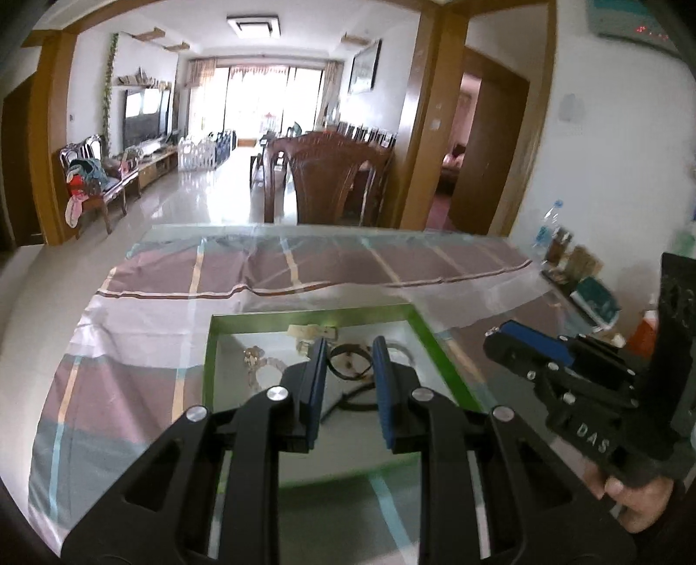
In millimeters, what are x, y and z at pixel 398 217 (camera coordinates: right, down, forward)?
(452, -526, 2373)

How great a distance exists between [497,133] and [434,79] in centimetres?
133.9

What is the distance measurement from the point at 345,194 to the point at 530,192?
0.878m

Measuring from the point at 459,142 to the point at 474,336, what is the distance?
5.088m

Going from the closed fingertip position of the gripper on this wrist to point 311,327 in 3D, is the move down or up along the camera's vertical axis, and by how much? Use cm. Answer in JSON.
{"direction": "down", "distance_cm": 3.0}

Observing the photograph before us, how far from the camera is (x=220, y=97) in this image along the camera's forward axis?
4.161 m

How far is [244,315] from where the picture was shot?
305 millimetres

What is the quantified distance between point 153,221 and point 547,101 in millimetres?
3308

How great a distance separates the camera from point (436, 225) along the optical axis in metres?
3.136

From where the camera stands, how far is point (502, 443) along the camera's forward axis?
51 mm

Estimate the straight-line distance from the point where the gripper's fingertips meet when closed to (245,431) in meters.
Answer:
0.078

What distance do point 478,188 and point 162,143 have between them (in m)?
5.120

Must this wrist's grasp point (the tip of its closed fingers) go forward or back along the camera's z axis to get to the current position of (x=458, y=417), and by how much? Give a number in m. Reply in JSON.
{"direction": "back", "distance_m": 0.066}

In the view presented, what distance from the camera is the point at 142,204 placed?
2510 mm

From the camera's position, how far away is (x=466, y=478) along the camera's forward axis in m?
0.043

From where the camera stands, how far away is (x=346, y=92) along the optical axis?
4267mm

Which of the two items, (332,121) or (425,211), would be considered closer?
(425,211)

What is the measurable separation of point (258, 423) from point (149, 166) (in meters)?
4.253

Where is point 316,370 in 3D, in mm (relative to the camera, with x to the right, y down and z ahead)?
(-12, 35, 95)

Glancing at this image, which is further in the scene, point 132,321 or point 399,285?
point 399,285

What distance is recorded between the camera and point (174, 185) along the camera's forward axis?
3151 millimetres

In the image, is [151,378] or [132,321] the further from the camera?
[132,321]

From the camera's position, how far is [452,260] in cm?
67.2

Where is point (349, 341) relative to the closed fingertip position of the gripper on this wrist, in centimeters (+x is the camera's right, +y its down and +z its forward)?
(0.2, 5.6, 23.1)

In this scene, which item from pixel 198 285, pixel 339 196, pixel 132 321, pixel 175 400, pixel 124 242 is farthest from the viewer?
pixel 124 242

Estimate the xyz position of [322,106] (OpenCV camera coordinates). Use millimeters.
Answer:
(-548, -3633, 4894)

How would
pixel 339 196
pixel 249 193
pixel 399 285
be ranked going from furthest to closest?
1. pixel 249 193
2. pixel 339 196
3. pixel 399 285
